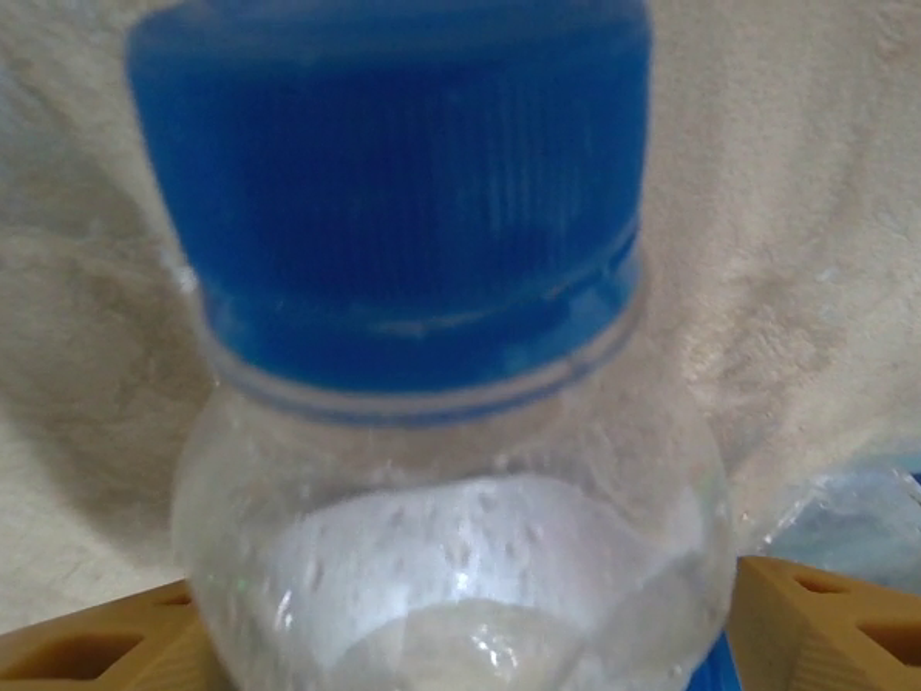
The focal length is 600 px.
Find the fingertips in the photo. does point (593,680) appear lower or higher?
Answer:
Lower
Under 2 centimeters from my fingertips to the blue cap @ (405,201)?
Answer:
No
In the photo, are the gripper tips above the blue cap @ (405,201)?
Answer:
No
